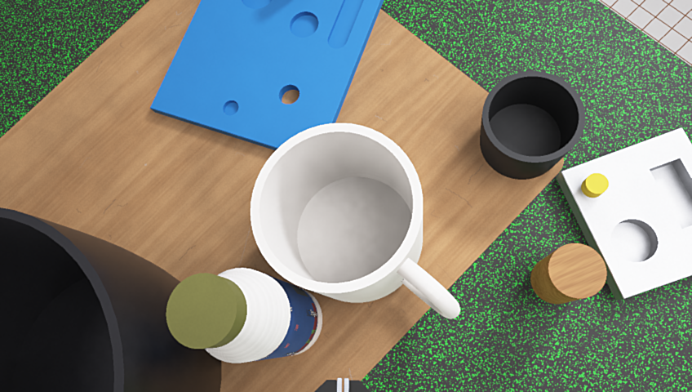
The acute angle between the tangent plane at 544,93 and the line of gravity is 3°.
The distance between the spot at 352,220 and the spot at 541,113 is 0.14 meters.
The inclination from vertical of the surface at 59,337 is 90°.
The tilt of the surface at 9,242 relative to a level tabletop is 88°.
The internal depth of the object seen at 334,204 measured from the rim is 0.08 meters.
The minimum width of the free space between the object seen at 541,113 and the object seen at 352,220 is 0.05 meters.
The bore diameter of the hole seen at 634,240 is 0.03 meters.
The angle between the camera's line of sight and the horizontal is 73°.
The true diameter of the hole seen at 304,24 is 0.02 meters.
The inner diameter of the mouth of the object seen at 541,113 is 0.05 meters.
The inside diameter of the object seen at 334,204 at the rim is 0.08 meters.
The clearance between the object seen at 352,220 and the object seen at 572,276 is 0.05 meters.
